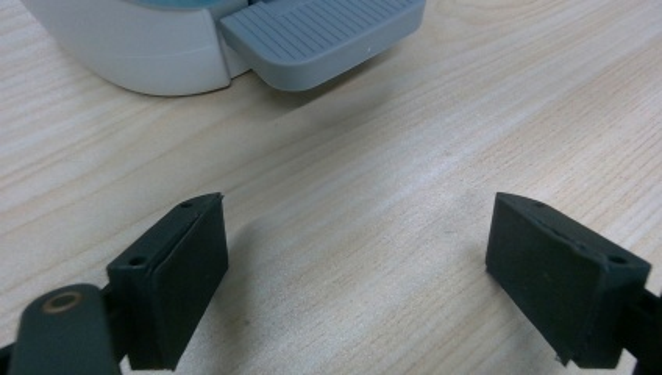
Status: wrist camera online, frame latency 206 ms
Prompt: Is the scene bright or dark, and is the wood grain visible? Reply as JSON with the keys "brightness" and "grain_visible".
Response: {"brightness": "bright", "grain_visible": true}

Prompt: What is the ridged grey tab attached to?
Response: The light grey rounded object

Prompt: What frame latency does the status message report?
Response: The reported frame latency is 206 ms.

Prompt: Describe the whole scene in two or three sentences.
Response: Two dark gripper fingers reach in from the lower left and lower right over a pale wood-grain surface. At the top, partly cut off, is a light grey object with a bluish top and a darker grey ridged tab sticking out of it.

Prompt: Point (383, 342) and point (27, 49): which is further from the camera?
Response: Point (27, 49).

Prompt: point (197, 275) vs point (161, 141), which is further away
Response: Point (161, 141).

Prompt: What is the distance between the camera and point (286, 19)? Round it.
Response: Around 5 inches.

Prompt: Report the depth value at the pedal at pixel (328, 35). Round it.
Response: Around 4 inches.

